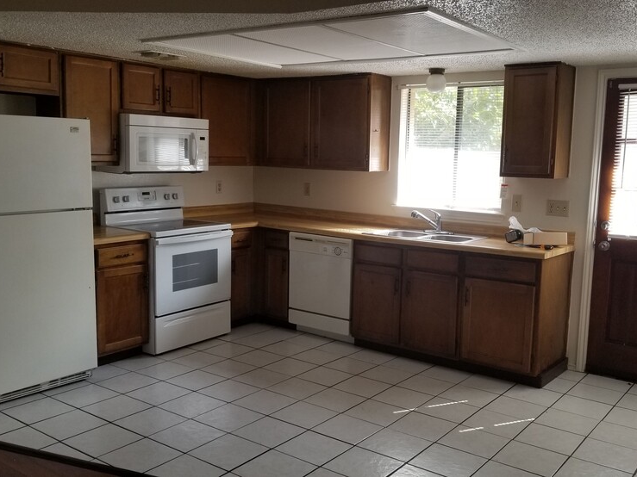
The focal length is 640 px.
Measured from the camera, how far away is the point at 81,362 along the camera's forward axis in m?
3.99

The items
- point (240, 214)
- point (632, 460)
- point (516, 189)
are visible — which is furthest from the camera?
point (240, 214)

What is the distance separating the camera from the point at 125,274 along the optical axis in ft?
14.3

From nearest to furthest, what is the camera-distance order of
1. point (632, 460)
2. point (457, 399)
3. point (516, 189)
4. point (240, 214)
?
1. point (632, 460)
2. point (457, 399)
3. point (516, 189)
4. point (240, 214)

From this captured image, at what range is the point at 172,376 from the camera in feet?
13.6

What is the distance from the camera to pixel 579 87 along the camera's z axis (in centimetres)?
422

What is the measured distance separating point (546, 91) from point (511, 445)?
2.25 metres

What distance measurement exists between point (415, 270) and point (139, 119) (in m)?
2.23

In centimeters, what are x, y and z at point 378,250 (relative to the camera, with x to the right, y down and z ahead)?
(44, 8, 463)

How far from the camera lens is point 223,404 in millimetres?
3705

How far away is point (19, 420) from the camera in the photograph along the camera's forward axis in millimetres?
3468

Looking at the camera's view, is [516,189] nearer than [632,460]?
No

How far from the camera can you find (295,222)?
5.33m

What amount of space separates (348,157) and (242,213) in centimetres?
134

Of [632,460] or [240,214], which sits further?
[240,214]

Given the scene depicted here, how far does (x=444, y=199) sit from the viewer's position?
16.3ft

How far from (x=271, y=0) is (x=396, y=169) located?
8.34 feet

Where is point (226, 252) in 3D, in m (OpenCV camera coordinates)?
(-0.72, 0.11, 4.98)

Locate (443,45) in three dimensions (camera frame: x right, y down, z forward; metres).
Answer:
(0.69, -1.07, 3.48)

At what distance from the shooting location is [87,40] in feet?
12.3

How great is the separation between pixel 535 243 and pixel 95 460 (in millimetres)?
2899

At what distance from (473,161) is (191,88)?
7.46 ft
